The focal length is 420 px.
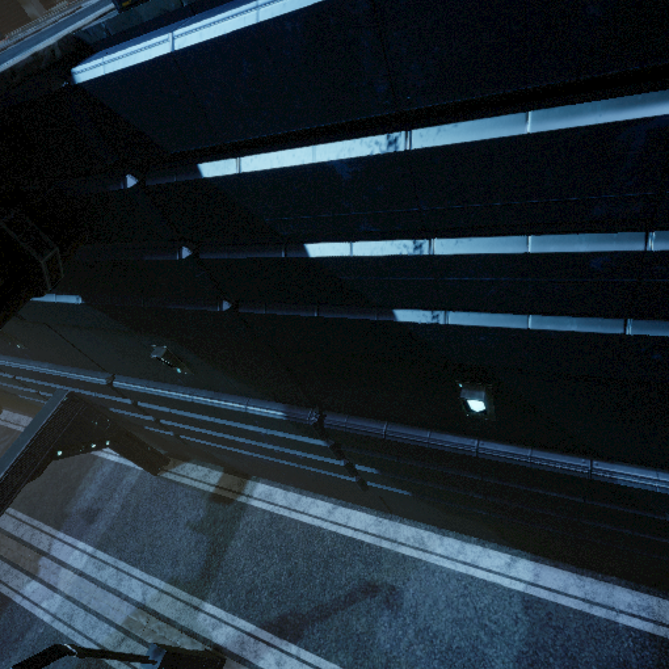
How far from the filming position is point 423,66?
94.8 inches

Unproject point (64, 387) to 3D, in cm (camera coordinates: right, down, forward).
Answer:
(-804, 157, 1267)

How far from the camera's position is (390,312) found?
14.6 feet

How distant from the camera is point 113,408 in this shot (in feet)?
41.9

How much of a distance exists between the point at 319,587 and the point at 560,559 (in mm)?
6143

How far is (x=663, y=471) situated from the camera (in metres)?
5.44

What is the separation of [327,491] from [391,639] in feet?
12.6

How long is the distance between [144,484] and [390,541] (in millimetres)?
9428

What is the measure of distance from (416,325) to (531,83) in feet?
8.14

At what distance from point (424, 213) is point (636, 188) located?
135 cm

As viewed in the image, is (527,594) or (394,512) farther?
(394,512)

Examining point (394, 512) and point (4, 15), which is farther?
point (4, 15)

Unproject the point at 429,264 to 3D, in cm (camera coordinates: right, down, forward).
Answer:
(83, -61, 363)

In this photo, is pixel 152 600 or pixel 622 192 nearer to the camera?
pixel 622 192

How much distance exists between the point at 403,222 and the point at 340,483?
841 cm

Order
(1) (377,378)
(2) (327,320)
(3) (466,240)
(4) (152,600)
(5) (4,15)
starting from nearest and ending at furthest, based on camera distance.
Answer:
(3) (466,240), (2) (327,320), (1) (377,378), (4) (152,600), (5) (4,15)

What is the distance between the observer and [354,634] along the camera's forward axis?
417 inches

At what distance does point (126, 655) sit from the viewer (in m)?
8.93

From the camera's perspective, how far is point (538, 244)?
3142mm

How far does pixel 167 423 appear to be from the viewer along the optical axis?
11.7m

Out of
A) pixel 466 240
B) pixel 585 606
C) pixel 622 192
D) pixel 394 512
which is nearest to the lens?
pixel 622 192

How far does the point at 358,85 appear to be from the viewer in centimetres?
262

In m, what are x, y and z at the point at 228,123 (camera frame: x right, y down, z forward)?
(-0.81, -1.62, 3.19)
